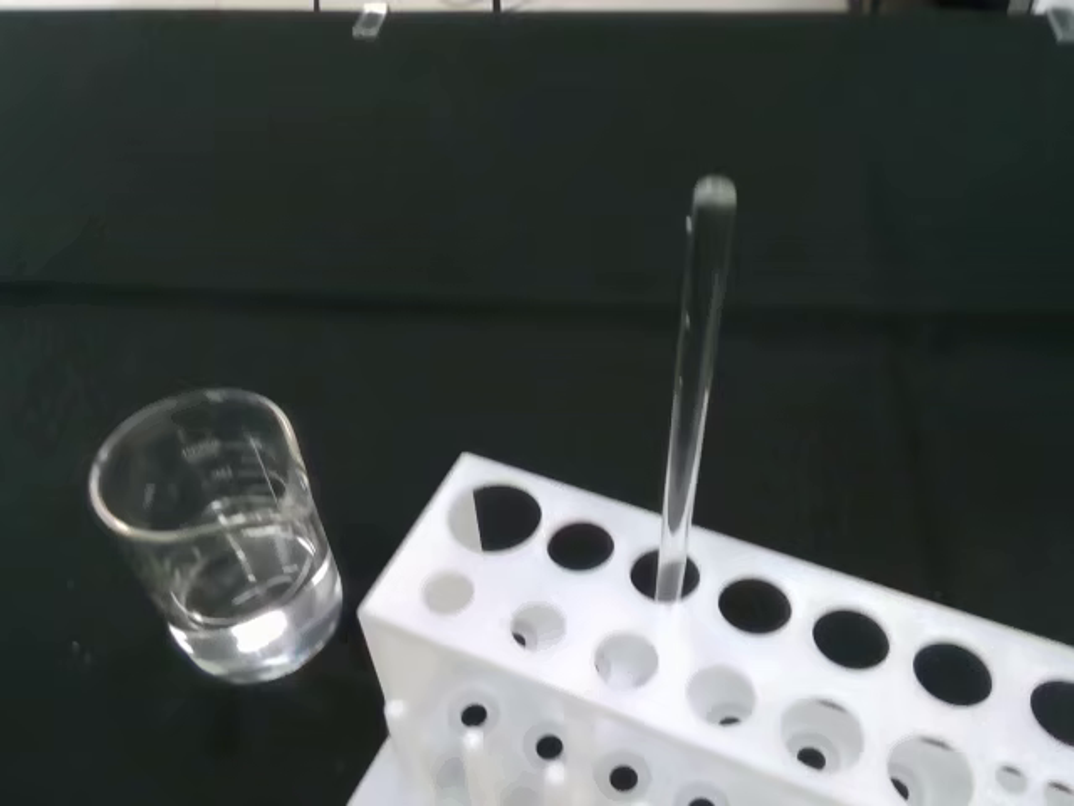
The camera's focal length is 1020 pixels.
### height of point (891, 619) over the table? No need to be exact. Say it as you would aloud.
Nine centimetres.

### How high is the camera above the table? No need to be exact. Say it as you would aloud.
Thirty-six centimetres.

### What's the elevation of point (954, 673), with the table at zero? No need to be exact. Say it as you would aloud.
Eight centimetres.

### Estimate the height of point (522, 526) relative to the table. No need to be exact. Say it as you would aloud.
Six centimetres.

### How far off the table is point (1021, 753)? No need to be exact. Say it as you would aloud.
Nine centimetres.

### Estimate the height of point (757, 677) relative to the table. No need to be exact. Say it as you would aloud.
Nine centimetres.

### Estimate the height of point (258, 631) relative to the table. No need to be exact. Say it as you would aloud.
Three centimetres.

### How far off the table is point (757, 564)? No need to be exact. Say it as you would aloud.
Nine centimetres.

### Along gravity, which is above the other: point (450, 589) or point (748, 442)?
Point (450, 589).

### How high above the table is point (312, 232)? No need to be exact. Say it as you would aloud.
Zero centimetres.

